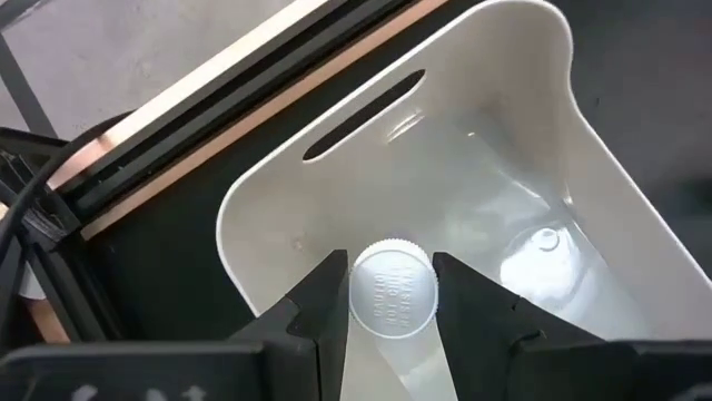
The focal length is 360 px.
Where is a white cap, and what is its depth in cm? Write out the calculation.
Location: (394, 279)
Endpoints: (393, 240), (393, 338)
Apparent size = 338 - 240 = 98 px
Real size ~ 2.7 cm
Distance = focal length * real size / apparent size = 360 * 2.7 / 98 = 9.9 cm
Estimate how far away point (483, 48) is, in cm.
12.9
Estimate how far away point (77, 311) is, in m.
0.21
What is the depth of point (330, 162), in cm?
15.6
